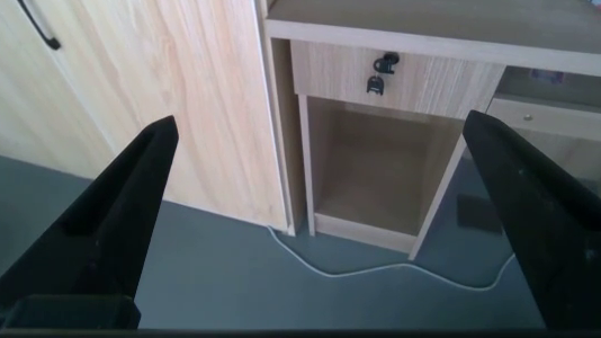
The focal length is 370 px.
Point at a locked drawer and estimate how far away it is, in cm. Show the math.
Position in the image: (415, 83)
Edge pixels: (293, 68), (493, 93)
Size in the image = sqrt((493 - 293)^2 + (93 - 68)^2) = 202 px
Actual size: about 28.9 cm
Distance = focal length * actual size / size in the image = 370 * 28.9 / 202 = 52.9 cm
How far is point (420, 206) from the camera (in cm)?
92.0
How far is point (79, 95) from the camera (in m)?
0.75
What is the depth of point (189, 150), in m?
0.79
